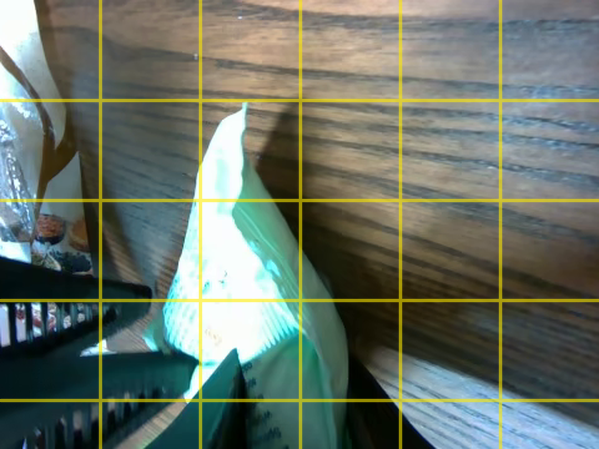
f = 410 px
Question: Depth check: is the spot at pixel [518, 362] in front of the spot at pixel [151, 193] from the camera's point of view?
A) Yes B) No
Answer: A

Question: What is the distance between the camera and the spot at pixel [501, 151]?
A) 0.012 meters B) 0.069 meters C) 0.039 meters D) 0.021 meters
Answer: B

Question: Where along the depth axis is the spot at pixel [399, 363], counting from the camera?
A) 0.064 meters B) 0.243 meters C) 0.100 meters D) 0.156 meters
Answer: C

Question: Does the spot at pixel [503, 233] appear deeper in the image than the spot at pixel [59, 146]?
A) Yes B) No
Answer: B

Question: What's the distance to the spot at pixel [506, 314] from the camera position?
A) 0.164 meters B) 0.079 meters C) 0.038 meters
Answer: B

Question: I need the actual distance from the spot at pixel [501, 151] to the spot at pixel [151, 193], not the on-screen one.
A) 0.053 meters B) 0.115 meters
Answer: B

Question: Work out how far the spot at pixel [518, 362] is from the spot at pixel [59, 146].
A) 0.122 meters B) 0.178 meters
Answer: B

